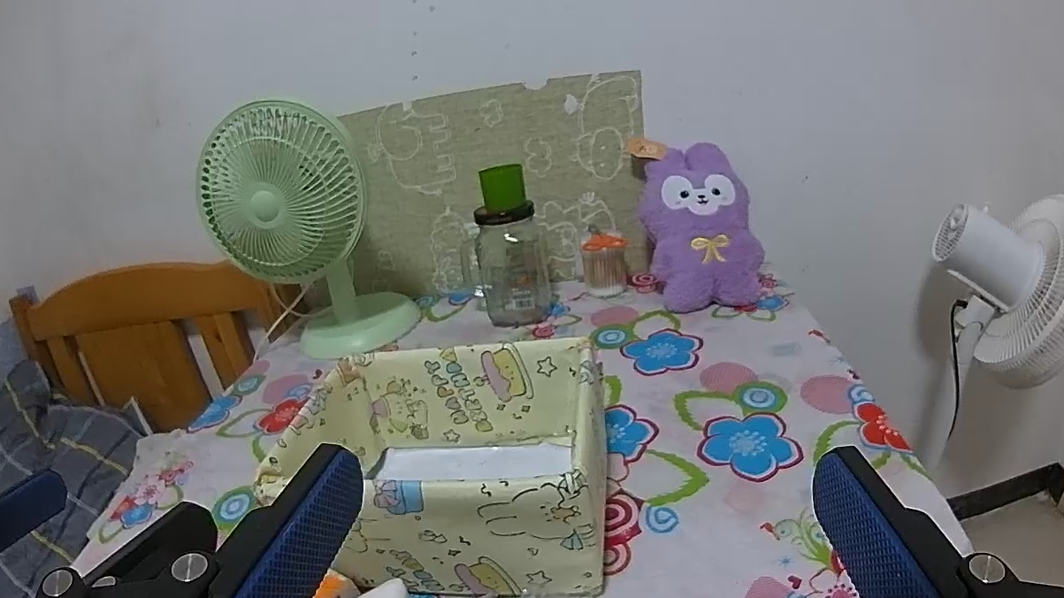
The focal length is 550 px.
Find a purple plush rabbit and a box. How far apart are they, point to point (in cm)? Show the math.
Purple plush rabbit: pixel (706, 261), depth ≈ 61.6 cm
Box: pixel (534, 532), depth ≈ 26.2 cm
Difference across the image ≈ 23.0 cm
Depth difference = 61.6 − 26.2 = 35.4 cm
Total distance = √(difference across the image² + depth difference²) = √(23.0² + 35.4²) = 42.2 cm
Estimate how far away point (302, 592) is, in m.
0.08
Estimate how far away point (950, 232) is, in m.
0.62
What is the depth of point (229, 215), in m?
0.51
